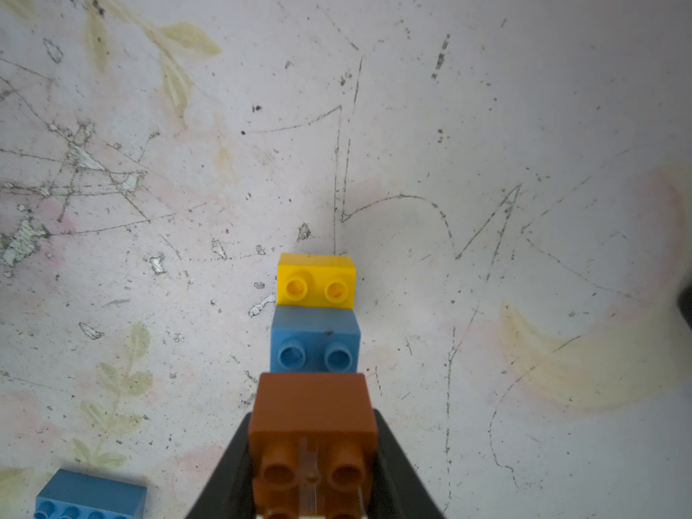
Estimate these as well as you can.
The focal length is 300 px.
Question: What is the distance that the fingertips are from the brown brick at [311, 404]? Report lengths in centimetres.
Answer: 2.2 centimetres.

